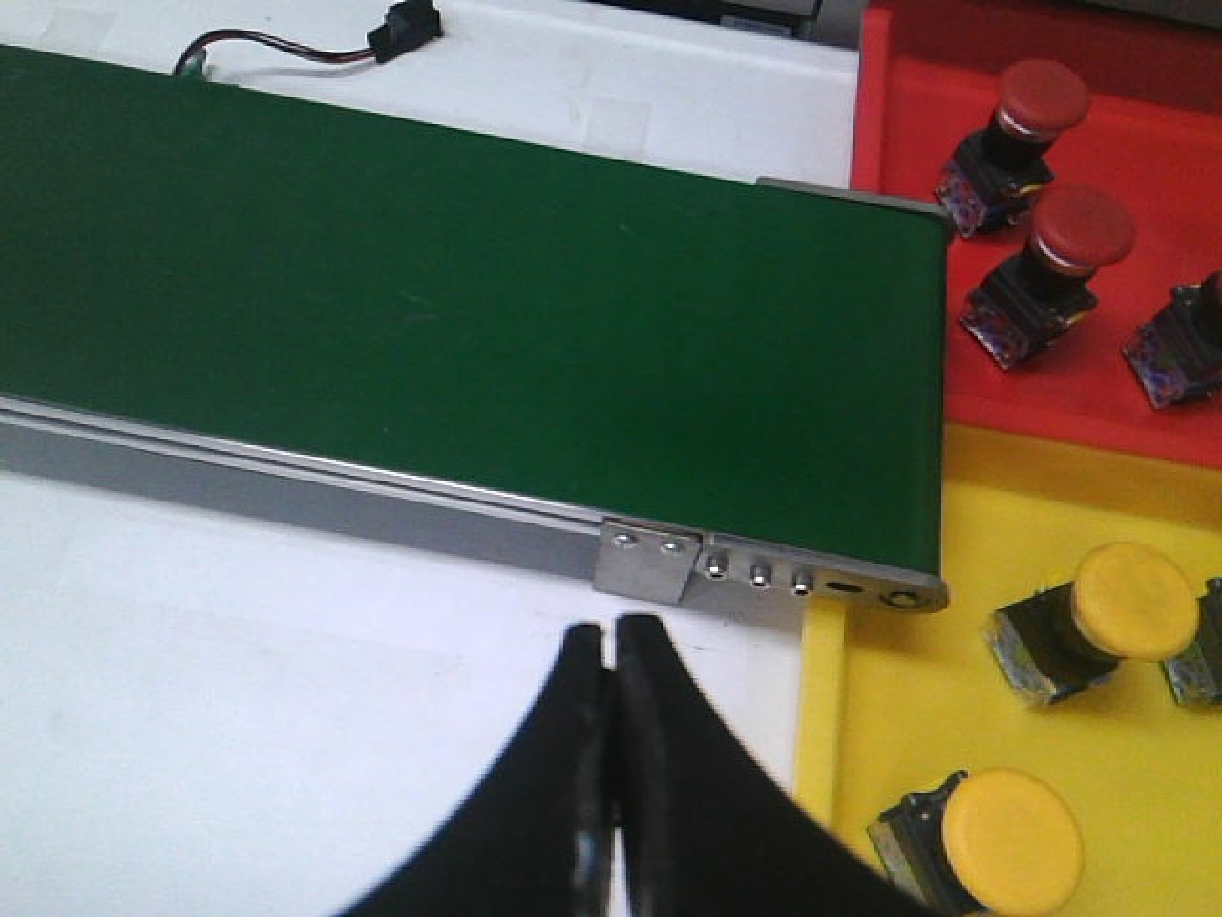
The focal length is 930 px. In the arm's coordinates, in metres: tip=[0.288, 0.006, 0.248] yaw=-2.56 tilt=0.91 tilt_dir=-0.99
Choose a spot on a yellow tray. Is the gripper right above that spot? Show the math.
Yellow tray: pixel (909, 702)
Spot straight below the gripper: (626, 894)
Error right in the image ~ 0.106 m
Error up in the image ~ 0.061 m
Image right, in the arm's axes = (cos(yaw), sin(yaw)) = (cos(-2.56), sin(-2.56)) = (-0.836, -0.549)
Image up, in the arm's axes = (-sin(yaw), cos(yaw)) = (0.549, -0.836)
Move = error right * image right + error up * image up = 0.106 * (-0.836, -0.549) + 0.061 * (0.549, -0.836) = (-0.055, -0.109) m
Target = tip + move = (0.288, 0.006) + (-0.055, -0.109) = (0.233, -0.103) m
Length of the move = sqrt((-0.055)**2 + (-0.109)**2) = 0.122 m
Lined up (within 0.02 m)? 0.122 >= 0.02, so no
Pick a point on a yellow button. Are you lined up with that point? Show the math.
Yellow button: pixel (1135, 602)
Spot straight below the gripper: (626, 894)
Error right in the image ~ 0.159 m
Error up in the image ~ 0.070 m
Image right, in the arm's axes = (cos(yaw), sin(yaw)) = (cos(-2.56), sin(-2.56)) = (-0.836, -0.549)
Image up, in the arm's axes = (-sin(yaw), cos(yaw)) = (0.549, -0.836)
Move = error right * image right + error up * image up = 0.159 * (-0.836, -0.549) + 0.070 * (0.549, -0.836) = (-0.094, -0.146) m
Target = tip + move = (0.288, 0.006) + (-0.094, -0.146) = (0.194, -0.140) m
Length of the move = sqrt((-0.094)**2 + (-0.146)**2) = 0.174 m
Lined up (within 0.02 m)? 0.174 >= 0.02, so no
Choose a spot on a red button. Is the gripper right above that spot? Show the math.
Red button: pixel (1045, 96)
Spot straight below the gripper: (626, 894)
Error right in the image ~ 0.181 m
Error up in the image ~ 0.284 m
Image right, in the arm's axes = (cos(yaw), sin(yaw)) = (cos(-2.56), sin(-2.56)) = (-0.836, -0.549)
Image up, in the arm's axes = (-sin(yaw), cos(yaw)) = (0.549, -0.836)
Move = error right * image right + error up * image up = 0.181 * (-0.836, -0.549) + 0.284 * (0.549, -0.836) = (0.005, -0.337) m
Target = tip + move = (0.288, 0.006) + (0.005, -0.337) = (0.293, -0.331) m
Length of the move = sqrt(0.005**2 + (-0.337)**2) = 0.337 m
Lined up (within 0.02 m)? 0.337 >= 0.02, so no
